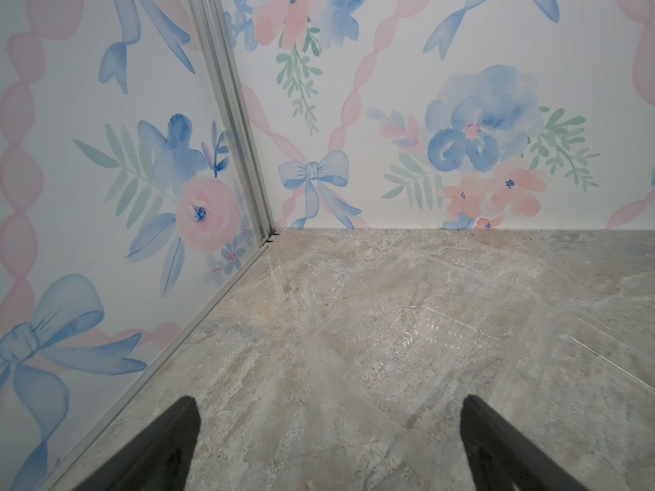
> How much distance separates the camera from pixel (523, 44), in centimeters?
35.6 cm
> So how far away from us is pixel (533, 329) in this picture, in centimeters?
26.5 cm
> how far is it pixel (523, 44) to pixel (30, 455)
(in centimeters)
68.1 cm
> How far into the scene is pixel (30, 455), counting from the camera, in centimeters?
24.8 cm
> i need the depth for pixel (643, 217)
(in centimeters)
39.8 cm
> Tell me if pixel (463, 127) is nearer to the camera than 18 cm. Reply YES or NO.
NO
